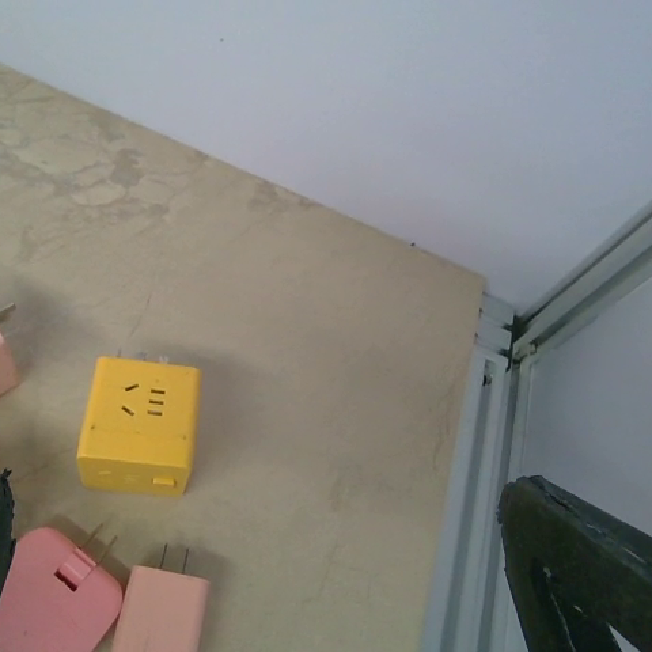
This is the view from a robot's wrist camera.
### How far does the TCP still need to travel forward to reach the level of the yellow socket cube located at 137,438, in centimeters?
In the gripper's forward direction, the gap from the tips to the yellow socket cube located at 137,438 measures 15.0 centimetres.

### Which way should the end effector shift to line up with the yellow socket cube located at 137,438, left or right?
The side of the gripper that the yellow socket cube located at 137,438 is on is the left.

